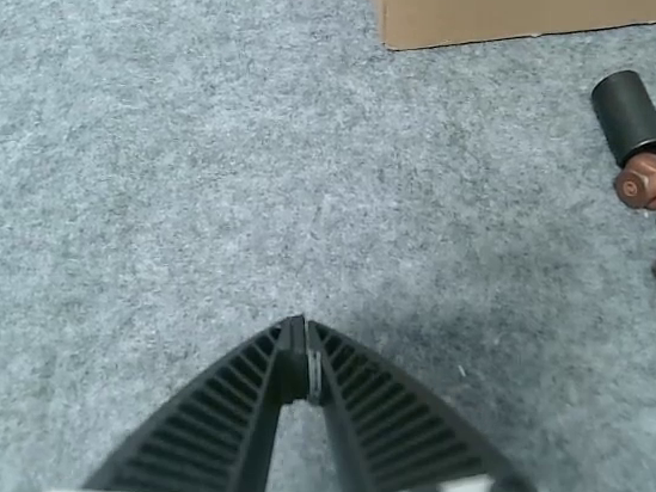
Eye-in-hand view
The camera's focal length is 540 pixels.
Camera distance of the spot at (353, 202)? 20.3 cm
Camera distance of the spot at (184, 309)? 18.7 cm
Camera distance of the spot at (348, 121)? 22.1 cm
Camera distance of the spot at (620, 325)? 17.6 cm
Camera distance of the spot at (288, 344)? 11.7 cm
